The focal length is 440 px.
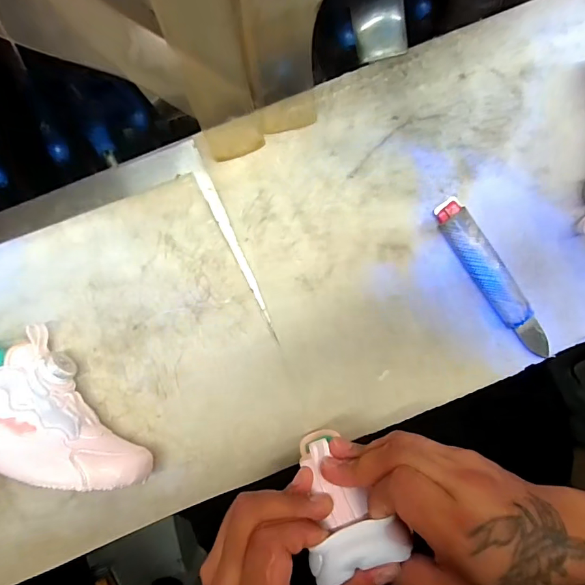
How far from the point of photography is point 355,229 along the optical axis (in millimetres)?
380

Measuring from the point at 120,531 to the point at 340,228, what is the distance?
33.0 centimetres

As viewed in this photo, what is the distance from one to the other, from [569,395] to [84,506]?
1.007 meters

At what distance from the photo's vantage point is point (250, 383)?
1.269 ft

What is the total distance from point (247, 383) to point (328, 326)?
0.087m

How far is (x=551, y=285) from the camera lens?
1.251 feet

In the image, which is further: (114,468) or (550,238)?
(550,238)

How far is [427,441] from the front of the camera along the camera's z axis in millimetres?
270

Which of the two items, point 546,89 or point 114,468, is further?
point 546,89

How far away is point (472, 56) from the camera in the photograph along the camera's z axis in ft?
1.229

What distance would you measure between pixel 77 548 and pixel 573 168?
55.3 centimetres

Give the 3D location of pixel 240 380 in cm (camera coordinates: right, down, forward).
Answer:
(-4.4, 7.9, 38.6)

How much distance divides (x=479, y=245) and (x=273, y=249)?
176 millimetres

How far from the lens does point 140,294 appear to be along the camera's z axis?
38.6 centimetres

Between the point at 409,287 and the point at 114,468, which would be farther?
the point at 409,287

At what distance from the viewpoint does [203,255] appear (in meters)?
0.382

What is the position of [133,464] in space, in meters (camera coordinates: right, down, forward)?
(-0.124, 0.137, 0.349)

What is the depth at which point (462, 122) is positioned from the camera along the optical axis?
0.374 metres

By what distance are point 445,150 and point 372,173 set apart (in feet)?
0.217

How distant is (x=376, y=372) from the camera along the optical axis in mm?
384

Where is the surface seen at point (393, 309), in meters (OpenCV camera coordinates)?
(0.091, 0.017, 0.382)
